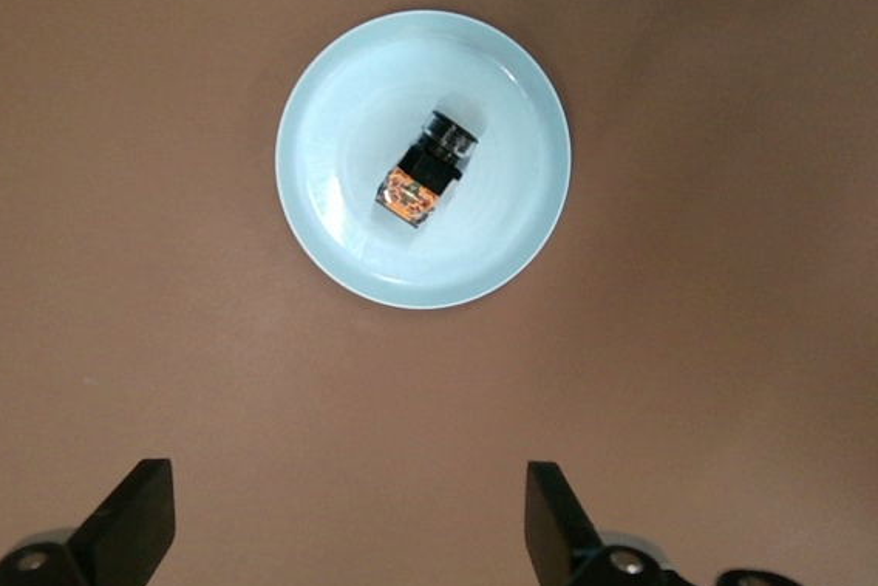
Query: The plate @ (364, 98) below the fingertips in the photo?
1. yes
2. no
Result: 2
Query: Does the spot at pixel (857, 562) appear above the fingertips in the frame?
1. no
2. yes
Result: 1
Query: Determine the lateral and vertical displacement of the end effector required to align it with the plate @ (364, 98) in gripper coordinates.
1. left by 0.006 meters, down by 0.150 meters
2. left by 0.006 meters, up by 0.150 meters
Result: 2
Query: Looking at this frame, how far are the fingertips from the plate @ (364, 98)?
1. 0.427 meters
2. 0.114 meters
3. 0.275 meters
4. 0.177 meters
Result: 3
